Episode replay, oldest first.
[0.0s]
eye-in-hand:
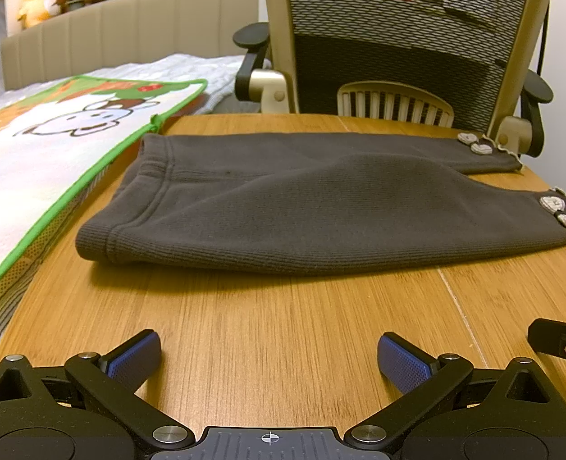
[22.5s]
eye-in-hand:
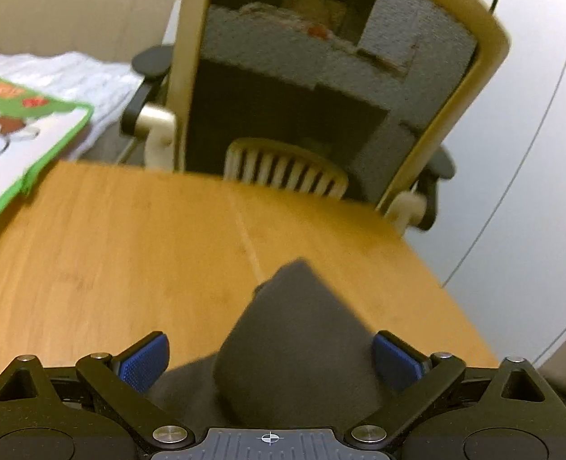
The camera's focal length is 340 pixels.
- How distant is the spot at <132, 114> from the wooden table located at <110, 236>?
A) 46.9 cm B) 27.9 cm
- B) 27.9 cm
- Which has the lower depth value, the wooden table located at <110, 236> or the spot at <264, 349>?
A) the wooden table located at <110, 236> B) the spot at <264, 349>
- B) the spot at <264, 349>
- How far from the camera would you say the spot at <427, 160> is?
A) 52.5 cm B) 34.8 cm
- A) 52.5 cm
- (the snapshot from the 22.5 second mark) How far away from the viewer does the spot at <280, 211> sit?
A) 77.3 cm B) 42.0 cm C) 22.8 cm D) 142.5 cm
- B) 42.0 cm
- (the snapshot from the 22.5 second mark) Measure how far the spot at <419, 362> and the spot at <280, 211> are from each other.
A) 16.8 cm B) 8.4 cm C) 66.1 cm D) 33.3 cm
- D) 33.3 cm
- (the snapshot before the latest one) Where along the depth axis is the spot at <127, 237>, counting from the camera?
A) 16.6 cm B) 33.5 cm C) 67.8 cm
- A) 16.6 cm
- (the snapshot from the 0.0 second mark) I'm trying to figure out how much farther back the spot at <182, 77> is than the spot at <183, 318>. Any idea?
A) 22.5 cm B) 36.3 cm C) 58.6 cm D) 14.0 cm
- C) 58.6 cm
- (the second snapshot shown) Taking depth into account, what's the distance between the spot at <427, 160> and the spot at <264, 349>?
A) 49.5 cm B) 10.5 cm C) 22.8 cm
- A) 49.5 cm
